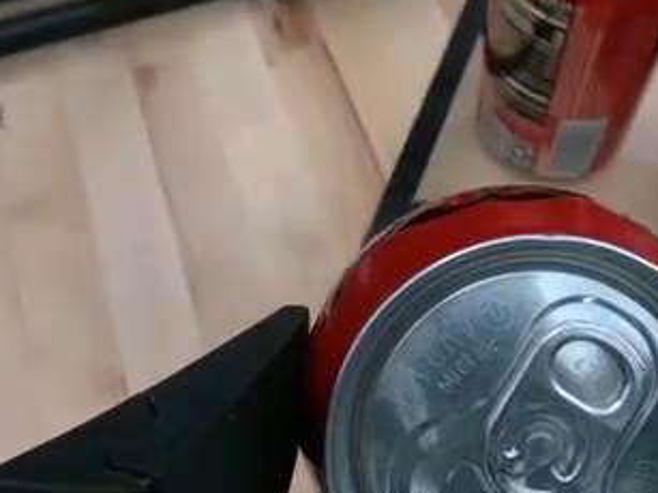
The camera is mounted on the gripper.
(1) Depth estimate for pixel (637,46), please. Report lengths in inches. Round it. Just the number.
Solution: 8
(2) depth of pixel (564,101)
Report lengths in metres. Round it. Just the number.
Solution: 0.23
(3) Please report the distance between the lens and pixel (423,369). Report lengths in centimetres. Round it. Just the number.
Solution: 9
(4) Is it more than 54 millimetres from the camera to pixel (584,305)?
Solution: Yes.
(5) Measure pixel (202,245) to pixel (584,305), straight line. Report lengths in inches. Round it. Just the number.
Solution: 15
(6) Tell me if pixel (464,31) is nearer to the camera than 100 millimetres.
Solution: No.
